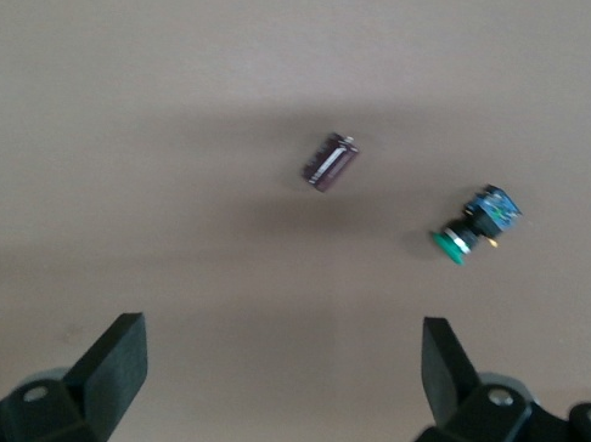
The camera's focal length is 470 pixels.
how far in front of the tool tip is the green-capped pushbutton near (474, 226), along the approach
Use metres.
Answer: Approx. 0.275m.
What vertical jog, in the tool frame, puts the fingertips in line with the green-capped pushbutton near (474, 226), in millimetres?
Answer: 40mm down.
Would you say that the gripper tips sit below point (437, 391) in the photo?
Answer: No.
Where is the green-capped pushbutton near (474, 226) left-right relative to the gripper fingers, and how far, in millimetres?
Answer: 160mm right.
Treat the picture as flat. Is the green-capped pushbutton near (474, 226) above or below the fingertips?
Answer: Above.
